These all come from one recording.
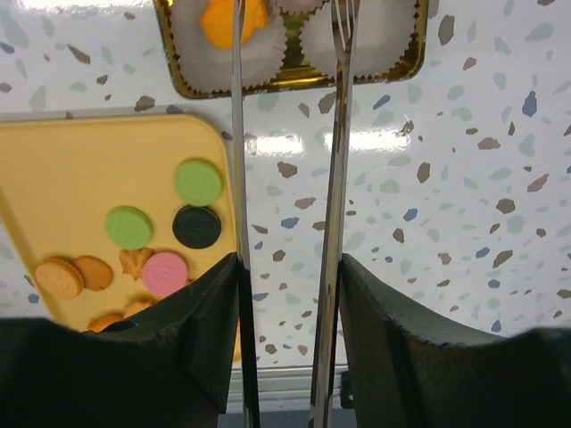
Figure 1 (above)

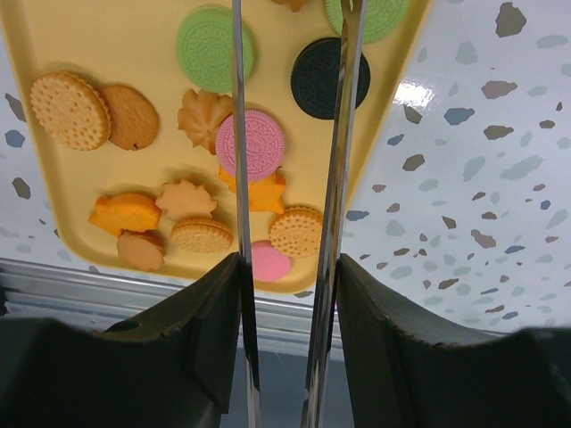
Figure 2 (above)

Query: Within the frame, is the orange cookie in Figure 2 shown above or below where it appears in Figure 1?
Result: Above
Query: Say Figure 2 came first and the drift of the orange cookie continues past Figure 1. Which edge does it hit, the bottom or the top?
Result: The bottom
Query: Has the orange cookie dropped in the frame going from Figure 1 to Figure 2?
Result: No
